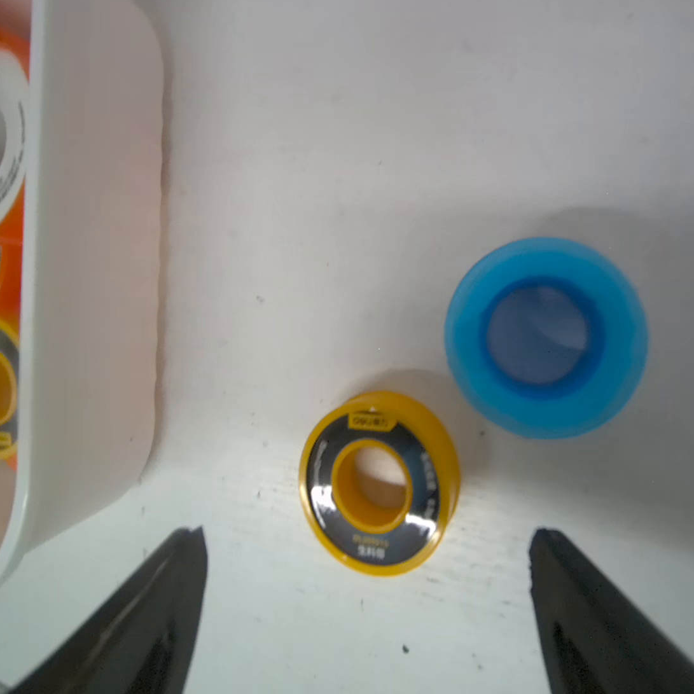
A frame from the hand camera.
breadth of the yellow sealing tape spool @ (x=381, y=539): 5.3 centimeters
camera-to-blue sealing tape spool @ (x=547, y=321) distance: 14.3 centimeters
